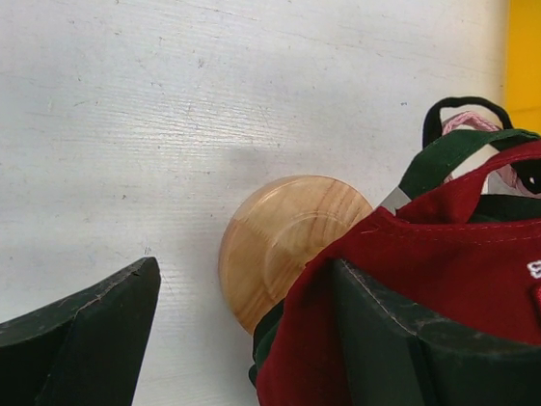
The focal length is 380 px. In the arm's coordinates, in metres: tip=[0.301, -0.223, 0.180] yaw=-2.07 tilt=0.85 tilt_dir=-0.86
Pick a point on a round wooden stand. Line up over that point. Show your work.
Round wooden stand: pixel (295, 216)
Spot straight below the gripper: (174, 226)
Gap right in the image ≈ 0.094 m
Gap up in the image ≈ 0.008 m
Image right, in the arm's axes = (cos(yaw), sin(yaw)) = (cos(-2.07), sin(-2.07)) = (-0.479, -0.878)
Image up, in the arm's axes = (-sin(yaw), cos(yaw)) = (0.878, -0.479)
Move = gap right × image right + gap up × image up = 0.094 × (-0.479, -0.878) + 0.008 × (0.878, -0.479) = (-0.038, -0.086) m
Target = tip + move = (0.301, -0.223) + (-0.038, -0.086) = (0.263, -0.309) m
Distance to move = √((-0.038)² + (-0.086)²) = 0.094 m
Lined up already (within 0.02 m)? 0.094 ≥ 0.02, so no
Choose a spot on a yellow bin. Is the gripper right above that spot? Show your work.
Yellow bin: pixel (539, 50)
Spot straight below the gripper: (174, 226)
Gap right in the image ≈ 0.338 m
Gap up in the image ≈ 0.163 m
Image right, in the arm's axes = (cos(yaw), sin(yaw)) = (cos(-2.07), sin(-2.07)) = (-0.479, -0.878)
Image up, in the arm's axes = (-sin(yaw), cos(yaw)) = (0.878, -0.479)
Move = gap right × image right + gap up × image up = 0.338 × (-0.479, -0.878) + 0.163 × (0.878, -0.479) = (-0.019, -0.375) m
Target = tip + move = (0.301, -0.223) + (-0.019, -0.375) = (0.282, -0.598) m
Distance to move = √((-0.019)² + (-0.375)²) = 0.375 m
Lined up (within 0.02 m)? 0.375 ≥ 0.02, so no
